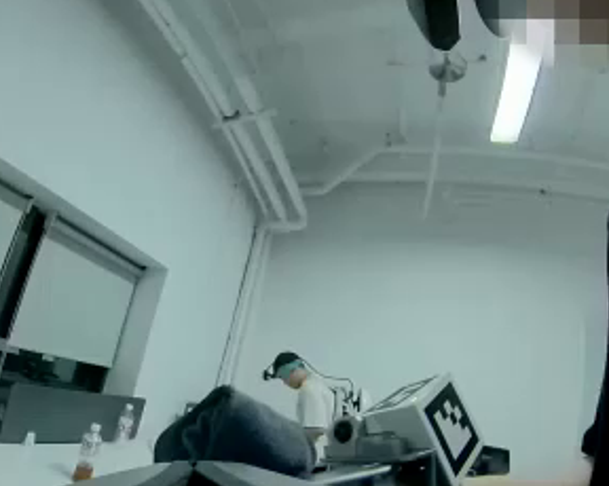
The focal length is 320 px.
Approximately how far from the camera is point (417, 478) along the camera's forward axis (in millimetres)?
175

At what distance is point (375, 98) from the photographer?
7.540 feet

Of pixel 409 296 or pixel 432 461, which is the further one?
pixel 409 296

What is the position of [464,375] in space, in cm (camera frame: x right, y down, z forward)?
(123.2, 90.7, 229.5)

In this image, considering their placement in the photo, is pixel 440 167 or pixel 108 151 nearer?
pixel 108 151

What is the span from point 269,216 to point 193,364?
1.47 metres

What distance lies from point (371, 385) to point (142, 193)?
2.04 metres

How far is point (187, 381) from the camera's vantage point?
1.77 m

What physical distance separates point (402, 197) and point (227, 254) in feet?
5.36

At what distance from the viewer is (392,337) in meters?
2.46

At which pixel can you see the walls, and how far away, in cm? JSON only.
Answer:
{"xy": [400, 301], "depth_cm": 256.2}

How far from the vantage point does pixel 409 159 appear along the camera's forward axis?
9.223 feet

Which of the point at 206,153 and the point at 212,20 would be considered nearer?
the point at 212,20

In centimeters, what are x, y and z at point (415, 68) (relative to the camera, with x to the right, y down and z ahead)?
(73.9, -109.6, 205.5)

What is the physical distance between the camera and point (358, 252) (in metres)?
2.77

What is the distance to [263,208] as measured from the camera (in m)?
2.75

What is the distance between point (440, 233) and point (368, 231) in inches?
23.26

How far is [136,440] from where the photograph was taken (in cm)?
119.2
